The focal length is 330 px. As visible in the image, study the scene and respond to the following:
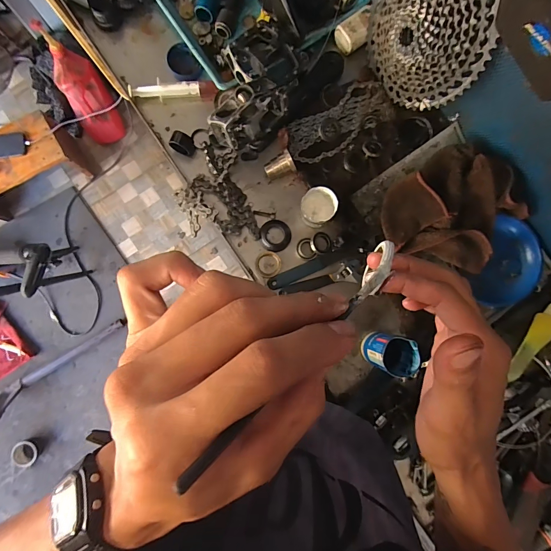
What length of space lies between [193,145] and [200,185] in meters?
0.073

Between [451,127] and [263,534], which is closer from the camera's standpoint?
[263,534]

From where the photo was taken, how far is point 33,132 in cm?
115.0

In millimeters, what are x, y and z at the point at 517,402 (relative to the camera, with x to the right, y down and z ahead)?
(376, 196, 509)

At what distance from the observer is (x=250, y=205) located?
0.529m

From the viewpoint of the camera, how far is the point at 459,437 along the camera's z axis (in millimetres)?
191

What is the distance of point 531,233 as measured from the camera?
1.696 ft

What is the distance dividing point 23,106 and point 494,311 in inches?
72.48

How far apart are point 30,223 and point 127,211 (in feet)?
1.235

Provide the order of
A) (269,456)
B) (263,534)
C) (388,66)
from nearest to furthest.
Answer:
1. (269,456)
2. (263,534)
3. (388,66)

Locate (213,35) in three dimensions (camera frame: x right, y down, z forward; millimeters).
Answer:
(-99, -386, 527)

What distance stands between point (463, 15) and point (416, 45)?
2.19 inches

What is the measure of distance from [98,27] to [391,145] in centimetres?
51.0

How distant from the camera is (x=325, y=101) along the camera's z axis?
53.2 cm

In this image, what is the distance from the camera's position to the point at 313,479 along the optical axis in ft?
0.950

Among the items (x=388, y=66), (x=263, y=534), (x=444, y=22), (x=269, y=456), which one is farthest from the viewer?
(x=388, y=66)

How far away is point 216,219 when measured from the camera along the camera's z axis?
50.8 centimetres

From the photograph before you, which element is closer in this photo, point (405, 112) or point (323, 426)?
point (323, 426)

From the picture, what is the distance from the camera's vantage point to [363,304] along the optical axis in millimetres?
521

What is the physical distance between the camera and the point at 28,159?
113.3 centimetres

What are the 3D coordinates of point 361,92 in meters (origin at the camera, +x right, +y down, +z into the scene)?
(0.140, -0.299, 0.536)

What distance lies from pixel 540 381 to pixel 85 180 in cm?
158.5

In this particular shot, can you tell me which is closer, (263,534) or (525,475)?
(263,534)
